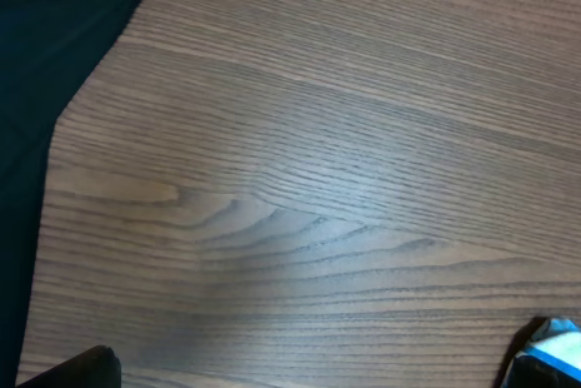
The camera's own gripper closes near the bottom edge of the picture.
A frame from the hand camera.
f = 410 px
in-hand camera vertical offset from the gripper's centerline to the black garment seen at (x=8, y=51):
up: 6 centimetres
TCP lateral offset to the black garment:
left: 19 centimetres
